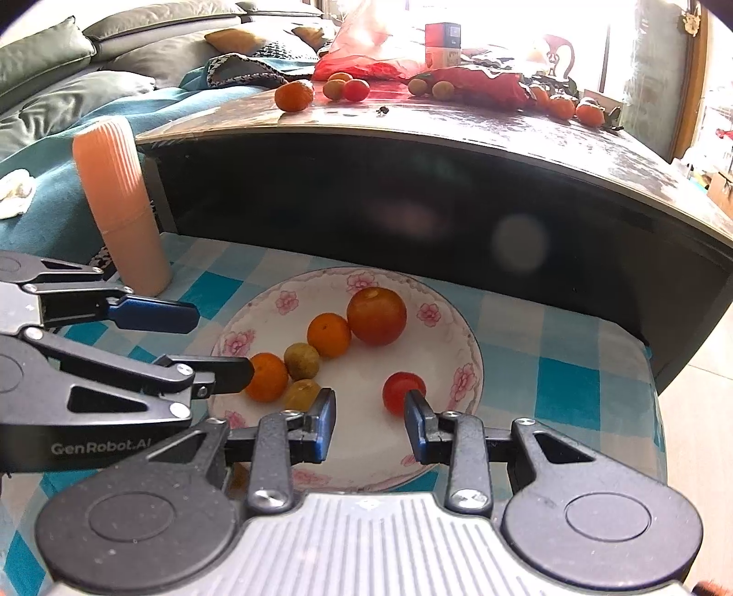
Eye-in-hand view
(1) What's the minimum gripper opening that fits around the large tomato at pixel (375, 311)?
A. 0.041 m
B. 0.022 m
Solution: A
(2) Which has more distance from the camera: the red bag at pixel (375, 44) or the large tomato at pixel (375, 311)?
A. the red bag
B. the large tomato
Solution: A
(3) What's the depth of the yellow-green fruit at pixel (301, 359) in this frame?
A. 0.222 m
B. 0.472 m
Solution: A
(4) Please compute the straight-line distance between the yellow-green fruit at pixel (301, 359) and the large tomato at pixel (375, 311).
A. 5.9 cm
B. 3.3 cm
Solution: A
